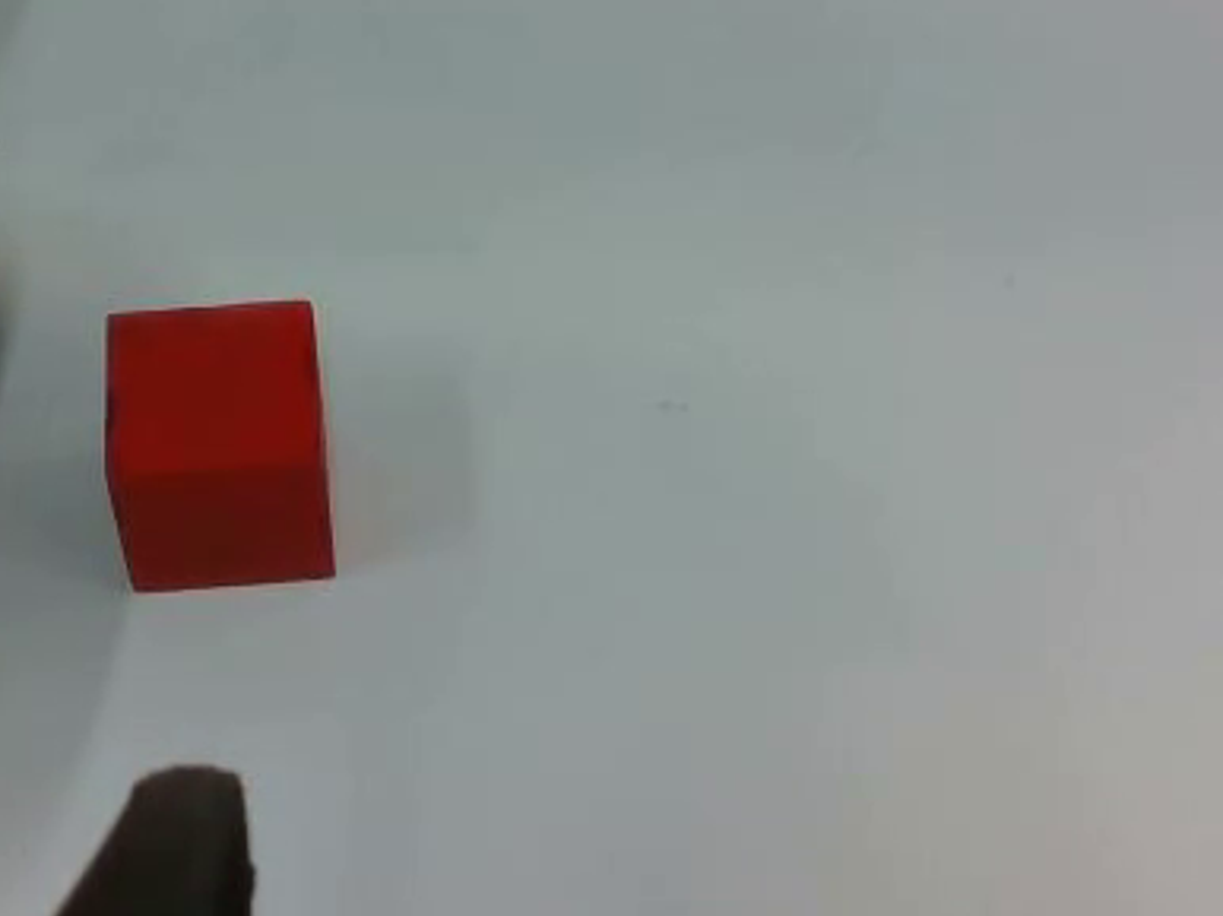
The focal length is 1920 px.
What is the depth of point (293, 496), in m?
0.44
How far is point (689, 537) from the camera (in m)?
0.47
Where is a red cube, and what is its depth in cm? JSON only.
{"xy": [213, 426], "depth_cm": 43.6}
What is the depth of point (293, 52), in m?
0.59
